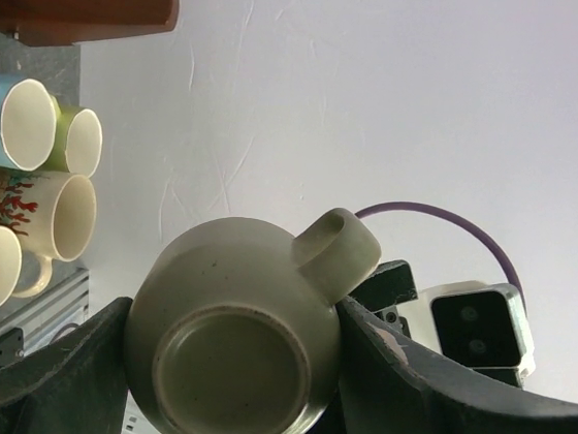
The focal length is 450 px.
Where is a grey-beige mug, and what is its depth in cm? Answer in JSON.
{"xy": [233, 336], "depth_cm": 10.7}
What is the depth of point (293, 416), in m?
0.11
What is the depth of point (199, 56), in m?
0.68
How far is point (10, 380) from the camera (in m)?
0.08
